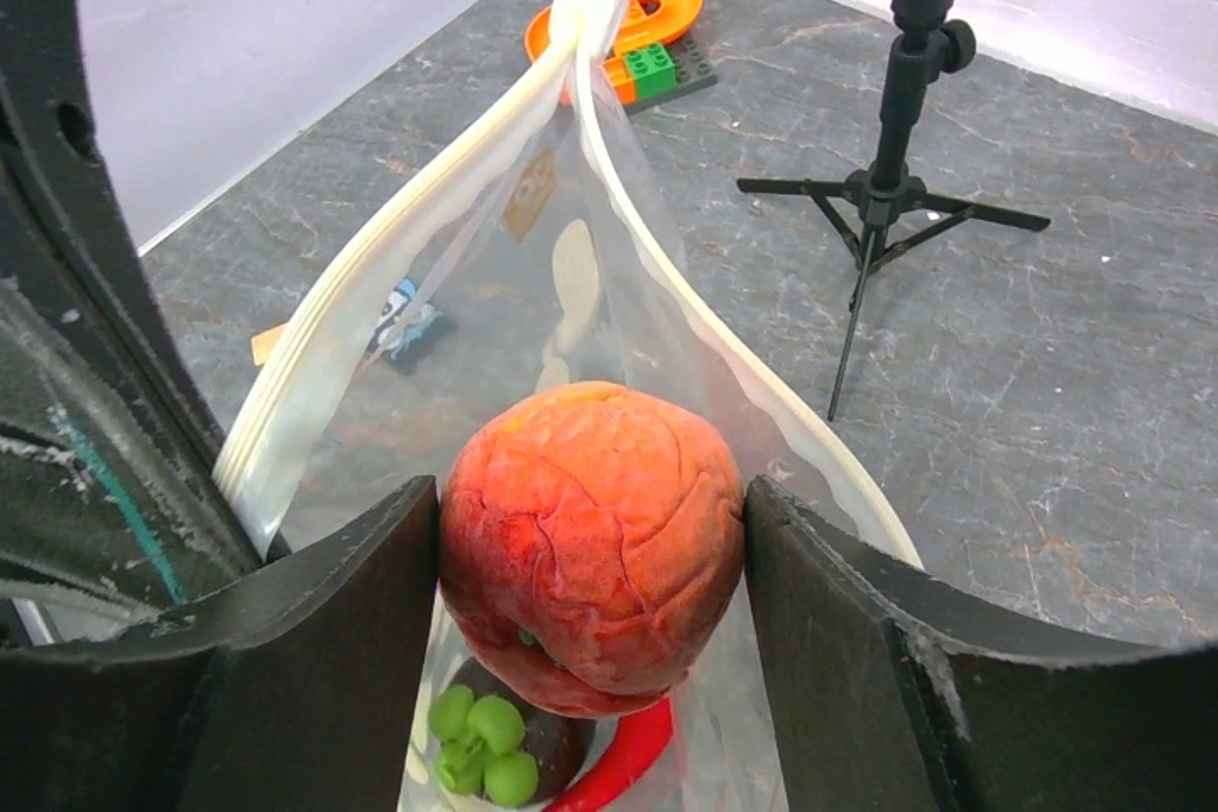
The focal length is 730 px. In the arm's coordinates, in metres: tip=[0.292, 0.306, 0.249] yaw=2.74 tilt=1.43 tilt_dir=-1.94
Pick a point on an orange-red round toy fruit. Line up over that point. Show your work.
Orange-red round toy fruit: pixel (592, 538)
Spot straight below the gripper: (590, 490)
Error right in the picture ≈ 0.004 m
Error up in the picture ≈ -0.018 m
Picture right, in the arm's axes = (cos(yaw), sin(yaw)) = (cos(2.74), sin(2.74)) = (-0.920, 0.391)
Picture up, in the arm's axes = (-sin(yaw), cos(yaw)) = (-0.391, -0.920)
Move = error right · picture right + error up · picture up = 0.004 · (-0.920, 0.391) + (-0.018) · (-0.391, -0.920) = (0.003, 0.018) m
Goal = tip + move = (0.292, 0.306) + (0.003, 0.018) = (0.295, 0.324) m
Length of the move = √(0.003² + 0.018²) = 0.018 m
Lined up before the move (within 0.02 m)? 0.018 < 0.02, so yes
